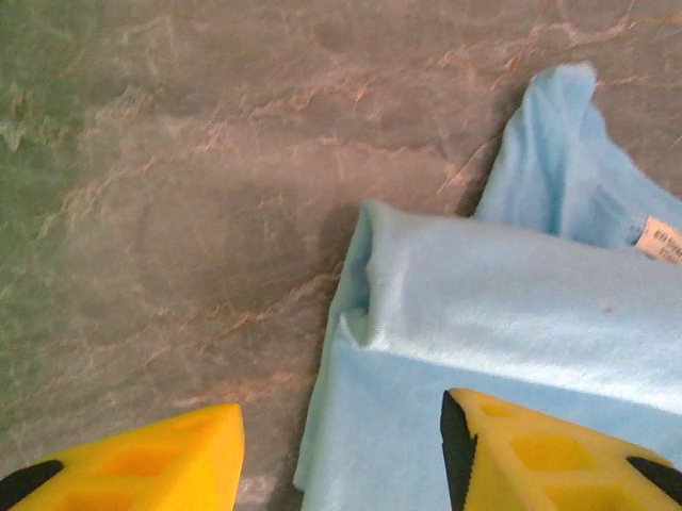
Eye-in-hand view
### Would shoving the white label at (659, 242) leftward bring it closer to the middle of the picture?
Yes.

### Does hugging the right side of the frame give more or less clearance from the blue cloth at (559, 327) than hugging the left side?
Less.

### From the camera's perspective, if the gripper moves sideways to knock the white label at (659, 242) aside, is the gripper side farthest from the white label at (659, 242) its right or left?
Left.

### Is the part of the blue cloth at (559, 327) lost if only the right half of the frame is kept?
No.

